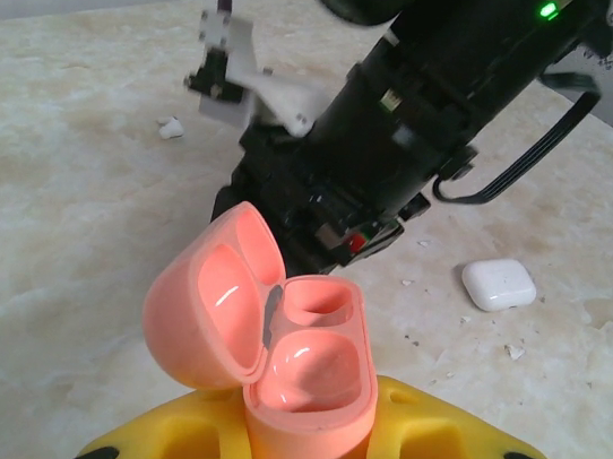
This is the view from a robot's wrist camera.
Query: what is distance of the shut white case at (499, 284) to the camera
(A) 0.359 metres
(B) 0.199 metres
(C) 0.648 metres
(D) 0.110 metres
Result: A
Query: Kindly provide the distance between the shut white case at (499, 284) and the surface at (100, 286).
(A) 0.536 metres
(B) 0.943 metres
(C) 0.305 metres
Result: C
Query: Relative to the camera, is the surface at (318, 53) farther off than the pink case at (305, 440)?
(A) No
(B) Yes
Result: B
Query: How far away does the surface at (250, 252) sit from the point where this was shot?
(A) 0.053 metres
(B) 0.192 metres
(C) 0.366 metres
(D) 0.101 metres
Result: D
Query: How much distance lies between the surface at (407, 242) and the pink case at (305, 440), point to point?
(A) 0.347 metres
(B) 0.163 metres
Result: A
